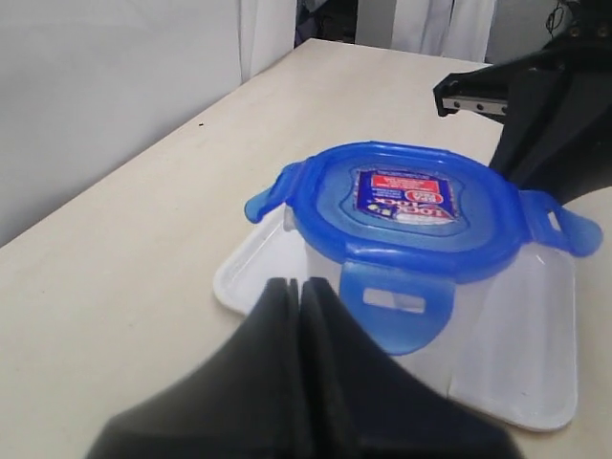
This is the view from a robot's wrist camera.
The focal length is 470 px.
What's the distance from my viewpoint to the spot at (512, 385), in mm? roughly 310 mm
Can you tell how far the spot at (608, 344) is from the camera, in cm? roughly 34 cm
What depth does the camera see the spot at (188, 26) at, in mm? roughly 596 mm
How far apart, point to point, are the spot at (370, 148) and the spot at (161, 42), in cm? roughly 43 cm
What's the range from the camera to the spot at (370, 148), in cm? roughly 21 cm
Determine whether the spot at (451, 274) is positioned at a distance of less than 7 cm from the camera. no
